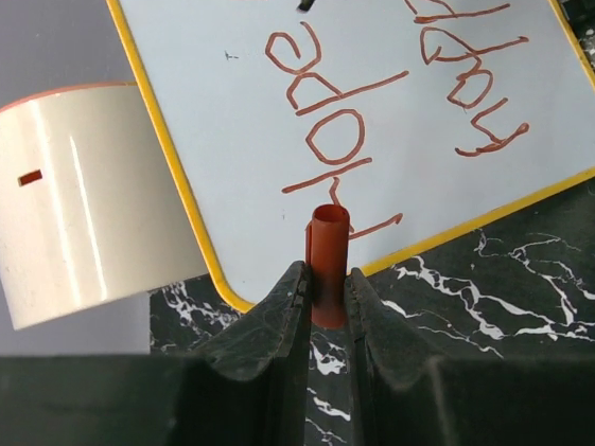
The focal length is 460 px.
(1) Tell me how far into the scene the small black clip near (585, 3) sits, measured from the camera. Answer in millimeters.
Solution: 286 millimetres
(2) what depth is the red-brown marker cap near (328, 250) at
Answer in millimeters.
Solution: 130 millimetres
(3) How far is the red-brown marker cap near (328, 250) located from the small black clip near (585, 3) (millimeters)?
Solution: 286 millimetres
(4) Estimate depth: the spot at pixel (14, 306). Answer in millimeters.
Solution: 387 millimetres
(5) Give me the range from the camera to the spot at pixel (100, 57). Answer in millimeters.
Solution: 638 millimetres
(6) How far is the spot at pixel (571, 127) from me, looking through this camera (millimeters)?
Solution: 278 millimetres
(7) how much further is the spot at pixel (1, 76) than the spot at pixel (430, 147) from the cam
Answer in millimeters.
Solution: 302 millimetres
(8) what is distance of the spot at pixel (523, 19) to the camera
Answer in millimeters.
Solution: 290 millimetres
